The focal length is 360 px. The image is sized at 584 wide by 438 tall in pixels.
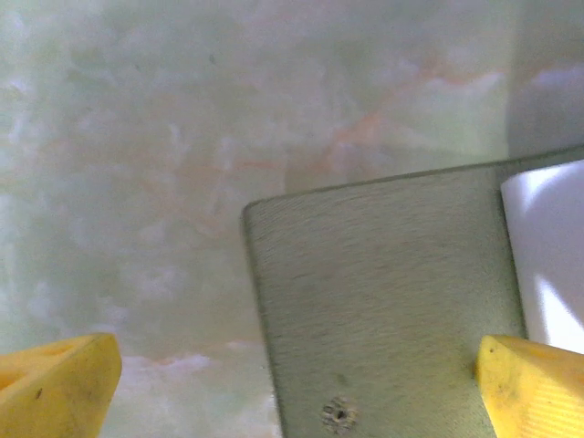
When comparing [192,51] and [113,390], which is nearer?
[113,390]

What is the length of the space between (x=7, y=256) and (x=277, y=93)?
123mm

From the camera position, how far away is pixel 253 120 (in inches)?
4.83

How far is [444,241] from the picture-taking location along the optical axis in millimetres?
103

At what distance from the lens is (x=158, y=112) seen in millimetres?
128

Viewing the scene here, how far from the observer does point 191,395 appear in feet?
0.42

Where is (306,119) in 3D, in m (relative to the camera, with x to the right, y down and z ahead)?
(0.005, -0.033, 0.120)

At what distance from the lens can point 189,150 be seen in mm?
127

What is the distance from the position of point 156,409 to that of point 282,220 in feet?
0.28

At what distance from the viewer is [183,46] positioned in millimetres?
126

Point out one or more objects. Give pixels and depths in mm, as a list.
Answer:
- desk (138,137): 130 mm
- card holder (382,311): 107 mm

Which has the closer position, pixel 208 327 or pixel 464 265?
pixel 464 265

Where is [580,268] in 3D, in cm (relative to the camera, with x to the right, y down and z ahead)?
(7.3, 1.3, 9.0)

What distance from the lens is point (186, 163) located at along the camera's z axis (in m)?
0.13

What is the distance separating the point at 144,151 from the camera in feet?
0.42

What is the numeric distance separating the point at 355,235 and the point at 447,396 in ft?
0.18

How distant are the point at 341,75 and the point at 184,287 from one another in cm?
9.1

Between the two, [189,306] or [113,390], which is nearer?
[113,390]
